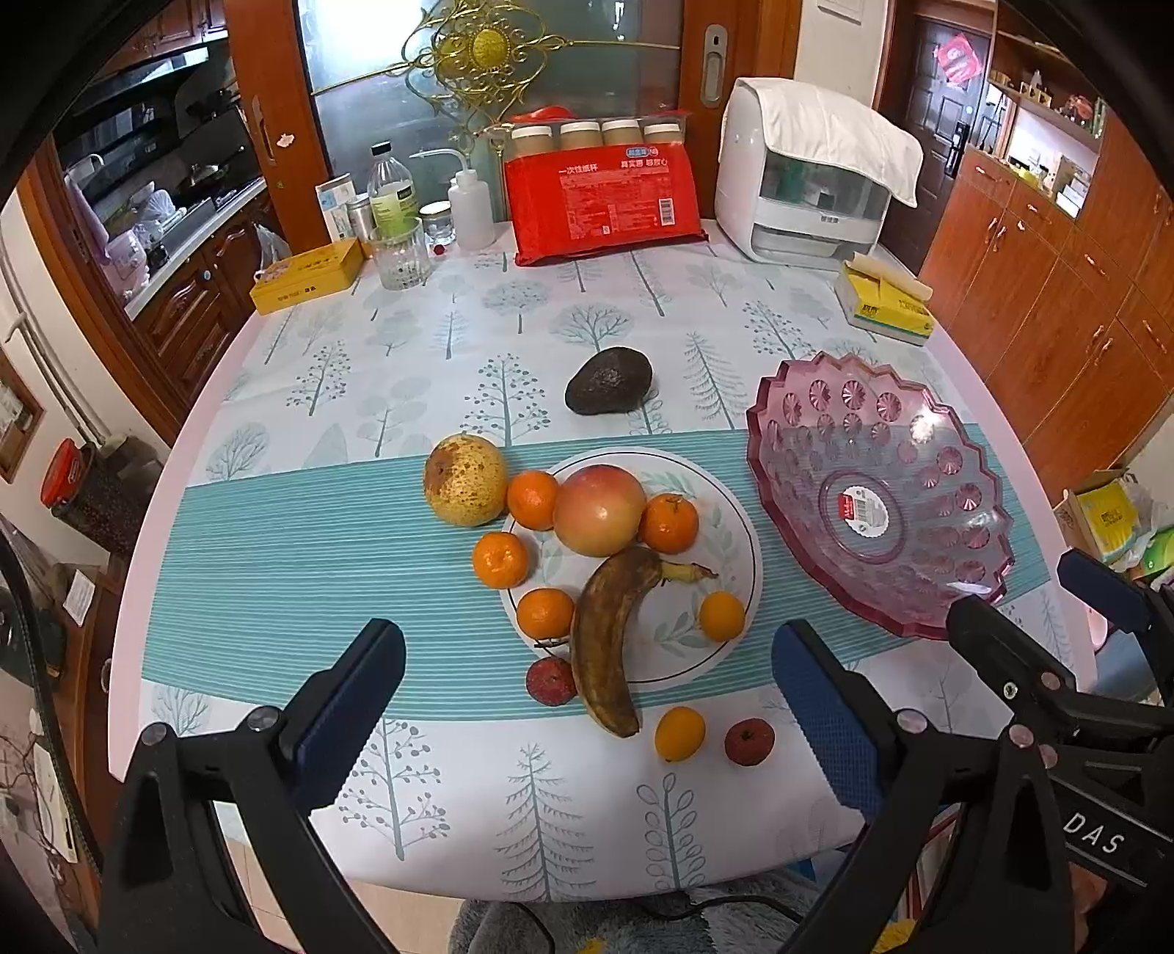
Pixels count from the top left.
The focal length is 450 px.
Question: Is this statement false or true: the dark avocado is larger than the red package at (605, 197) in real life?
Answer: false

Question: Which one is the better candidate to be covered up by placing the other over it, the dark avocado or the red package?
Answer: the dark avocado

